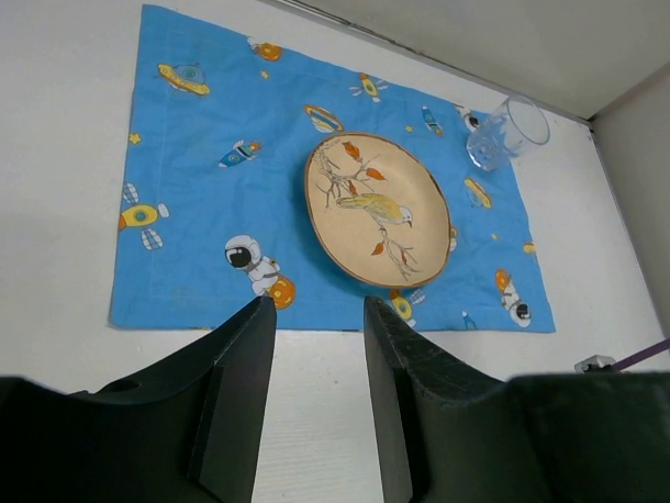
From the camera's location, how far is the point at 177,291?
0.37 m

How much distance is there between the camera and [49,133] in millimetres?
372

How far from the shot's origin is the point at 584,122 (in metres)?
0.90

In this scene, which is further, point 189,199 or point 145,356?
point 189,199

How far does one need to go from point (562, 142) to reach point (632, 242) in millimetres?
227

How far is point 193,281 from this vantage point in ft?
1.26

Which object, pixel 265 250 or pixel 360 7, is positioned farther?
pixel 360 7

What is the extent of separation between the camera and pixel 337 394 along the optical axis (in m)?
0.41

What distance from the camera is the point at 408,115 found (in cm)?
61.0

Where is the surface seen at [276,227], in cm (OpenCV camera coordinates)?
(-6.1, -2.4, 44.4)

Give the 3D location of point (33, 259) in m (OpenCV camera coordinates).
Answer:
(-0.236, 0.006, 0.332)

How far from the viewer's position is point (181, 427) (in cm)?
6.0

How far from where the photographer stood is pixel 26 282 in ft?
1.07

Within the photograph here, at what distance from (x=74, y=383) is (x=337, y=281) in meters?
0.25

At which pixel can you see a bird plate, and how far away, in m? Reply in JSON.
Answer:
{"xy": [377, 213], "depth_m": 0.506}

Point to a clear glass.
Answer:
(506, 136)

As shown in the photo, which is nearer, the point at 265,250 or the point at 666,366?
the point at 265,250

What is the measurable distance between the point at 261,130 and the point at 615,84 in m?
0.75

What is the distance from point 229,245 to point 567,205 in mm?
596
